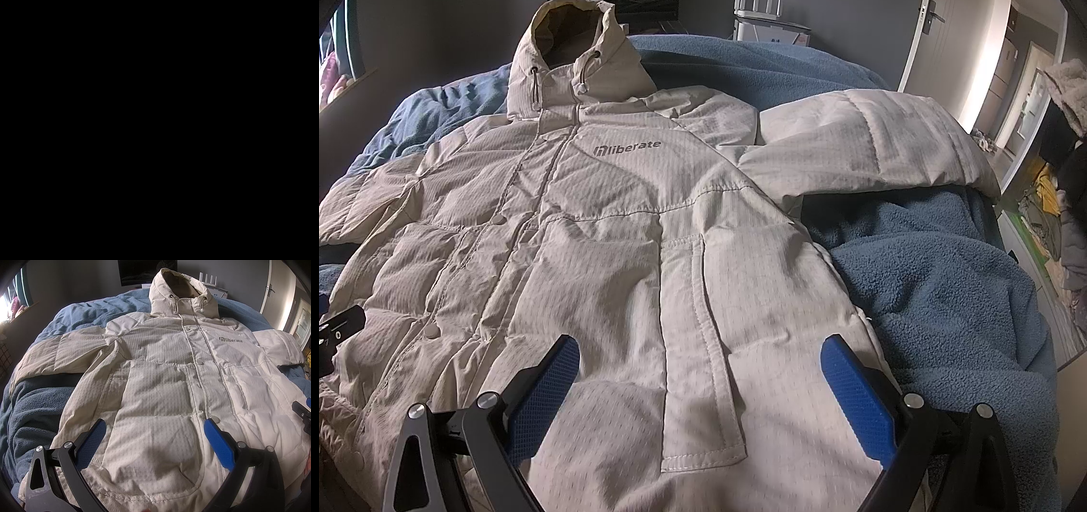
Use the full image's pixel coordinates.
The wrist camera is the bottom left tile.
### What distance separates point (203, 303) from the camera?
That's 0.300 m.

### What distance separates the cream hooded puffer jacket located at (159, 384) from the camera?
That's 0.197 m.

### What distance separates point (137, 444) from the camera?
That's 0.137 m.

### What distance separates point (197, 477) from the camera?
That's 0.110 m.

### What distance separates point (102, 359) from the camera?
That's 0.222 m.

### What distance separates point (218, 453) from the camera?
That's 0.072 m.

